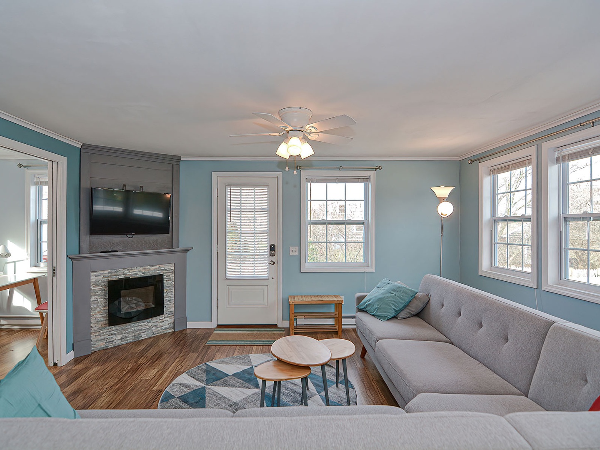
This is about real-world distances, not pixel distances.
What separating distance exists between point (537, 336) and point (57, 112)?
147 inches

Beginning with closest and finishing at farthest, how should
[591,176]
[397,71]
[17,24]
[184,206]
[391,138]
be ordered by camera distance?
[17,24], [397,71], [591,176], [391,138], [184,206]

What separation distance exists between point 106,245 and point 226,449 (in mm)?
3702

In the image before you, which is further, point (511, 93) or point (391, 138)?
point (391, 138)

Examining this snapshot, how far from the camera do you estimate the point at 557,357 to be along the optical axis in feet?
5.39

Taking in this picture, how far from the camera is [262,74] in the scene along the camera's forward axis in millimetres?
1958

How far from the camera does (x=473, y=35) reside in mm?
1610

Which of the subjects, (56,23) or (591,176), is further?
(591,176)

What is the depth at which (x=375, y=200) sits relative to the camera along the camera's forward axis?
4.42 m

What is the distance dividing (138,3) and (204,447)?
5.37ft

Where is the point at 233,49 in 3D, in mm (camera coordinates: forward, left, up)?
(1682, 358, 937)

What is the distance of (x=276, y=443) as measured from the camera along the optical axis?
2.52 feet

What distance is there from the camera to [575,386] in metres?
1.50

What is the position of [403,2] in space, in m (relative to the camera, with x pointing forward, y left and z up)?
(1.36, -0.44, 0.94)

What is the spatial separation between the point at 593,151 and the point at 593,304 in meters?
1.25

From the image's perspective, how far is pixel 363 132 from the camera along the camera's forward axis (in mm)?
3240

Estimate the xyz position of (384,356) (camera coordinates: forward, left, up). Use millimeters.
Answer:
(2395, -631, -979)

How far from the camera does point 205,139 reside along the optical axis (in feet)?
11.3

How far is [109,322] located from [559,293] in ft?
15.1

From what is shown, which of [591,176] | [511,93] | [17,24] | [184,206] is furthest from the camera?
[184,206]

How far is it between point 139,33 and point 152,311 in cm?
336

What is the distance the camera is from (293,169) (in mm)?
4397
